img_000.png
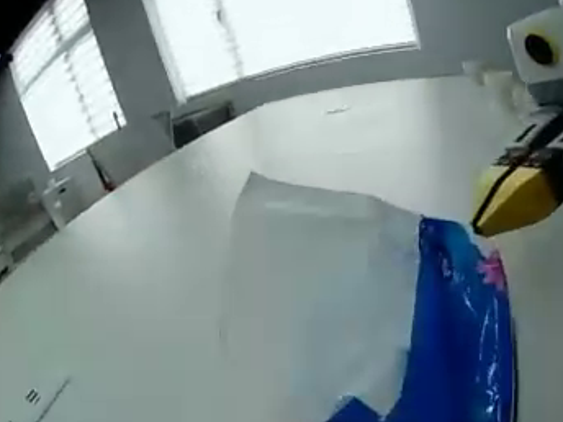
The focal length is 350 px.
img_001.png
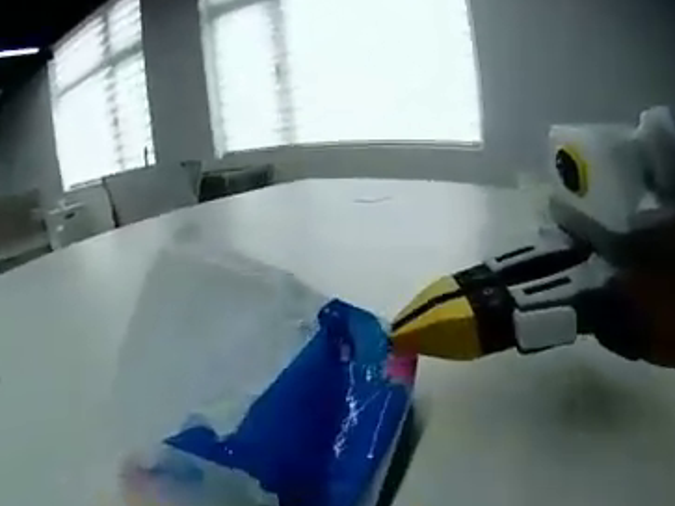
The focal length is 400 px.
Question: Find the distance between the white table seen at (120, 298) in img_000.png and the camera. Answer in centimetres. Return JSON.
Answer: {"result_cm": 32.9}

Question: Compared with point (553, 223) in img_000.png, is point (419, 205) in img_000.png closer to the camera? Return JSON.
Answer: {"result": false}

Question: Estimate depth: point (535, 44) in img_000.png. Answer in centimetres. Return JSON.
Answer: {"result_cm": 16.4}

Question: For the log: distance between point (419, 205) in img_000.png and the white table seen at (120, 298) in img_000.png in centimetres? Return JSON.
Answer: {"result_cm": 31.7}

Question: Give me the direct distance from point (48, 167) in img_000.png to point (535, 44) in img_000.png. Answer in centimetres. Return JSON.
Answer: {"result_cm": 478.8}

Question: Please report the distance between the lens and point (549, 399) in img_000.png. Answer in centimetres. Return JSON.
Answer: {"result_cm": 11.1}

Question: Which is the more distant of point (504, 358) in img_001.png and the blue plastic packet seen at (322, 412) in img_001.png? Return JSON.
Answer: {"result": "point (504, 358) in img_001.png"}

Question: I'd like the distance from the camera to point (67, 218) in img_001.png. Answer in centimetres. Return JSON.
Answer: {"result_cm": 255.9}

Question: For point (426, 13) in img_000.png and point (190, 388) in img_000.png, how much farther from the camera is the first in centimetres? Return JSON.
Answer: {"result_cm": 140.6}

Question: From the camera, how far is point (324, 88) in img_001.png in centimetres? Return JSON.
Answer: {"result_cm": 222.9}

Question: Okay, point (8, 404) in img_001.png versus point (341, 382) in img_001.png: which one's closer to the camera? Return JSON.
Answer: {"result": "point (341, 382) in img_001.png"}

